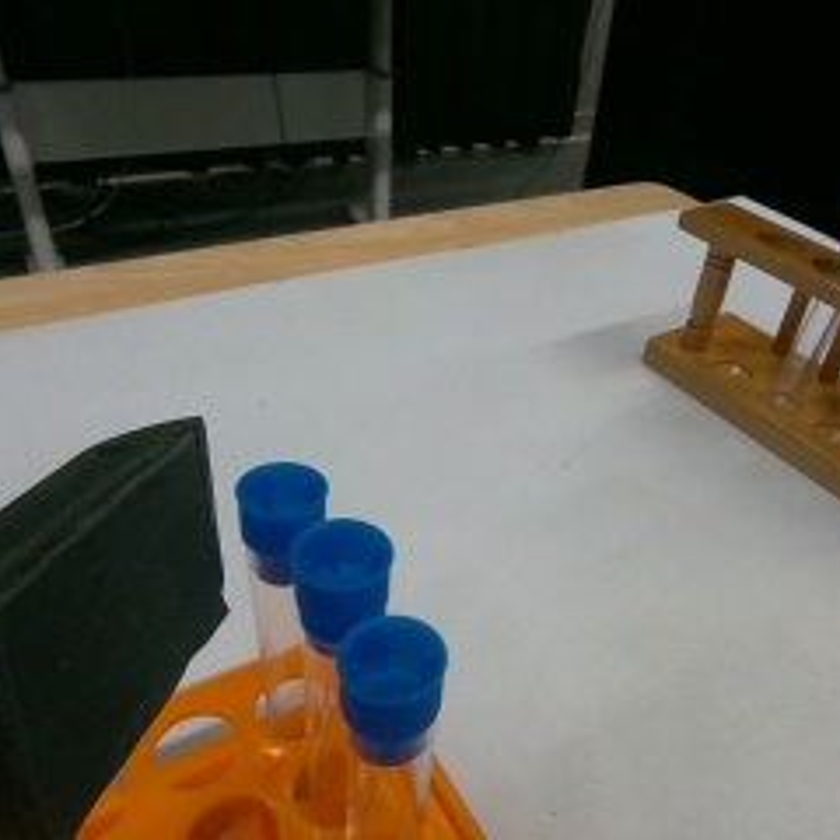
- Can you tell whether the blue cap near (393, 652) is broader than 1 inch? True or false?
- false
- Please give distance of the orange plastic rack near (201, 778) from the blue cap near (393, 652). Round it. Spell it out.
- three inches
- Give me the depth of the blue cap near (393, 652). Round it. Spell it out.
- five inches
